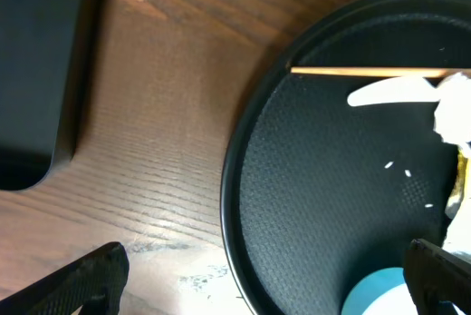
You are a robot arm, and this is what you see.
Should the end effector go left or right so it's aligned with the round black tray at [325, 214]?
right

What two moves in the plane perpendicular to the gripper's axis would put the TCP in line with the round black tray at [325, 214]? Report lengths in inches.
right: 2.1 and down: 3.8

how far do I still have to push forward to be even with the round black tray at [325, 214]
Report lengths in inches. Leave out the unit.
5.7

